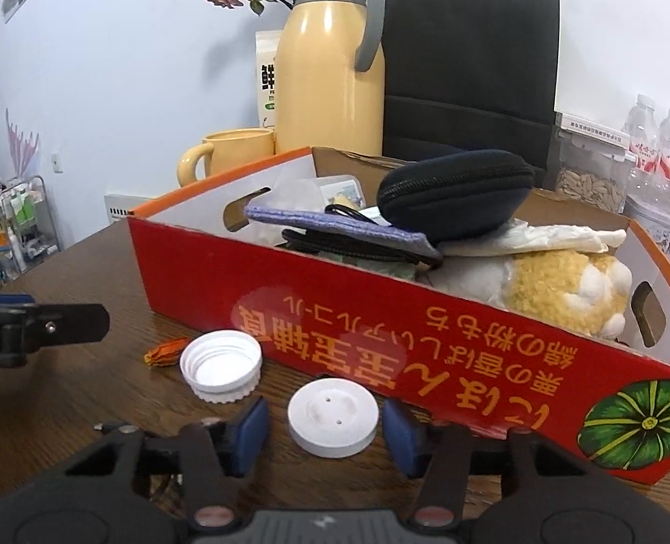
Tell me the distance between the camera and the dark zip case. No need to be exact.
Looks like 146 millimeters.
Ranking the flat white disc at [332, 424] and pixel [385, 89] by distance from the camera, which comes out farther?
pixel [385, 89]
Need depth of the red box at [375, 337] from the camera. No need to be exact.
It's about 151 millimeters away.
Please identify which of pixel [342, 84] and pixel [248, 351] is nearest the camera.
The nearer one is pixel [248, 351].
Estimate the camera's range to pixel [113, 149]. No need to be exact.
Estimated at 988 millimeters.
What's the depth of the purple cloth in this frame? No need to be exact.
The purple cloth sits about 177 millimeters away.
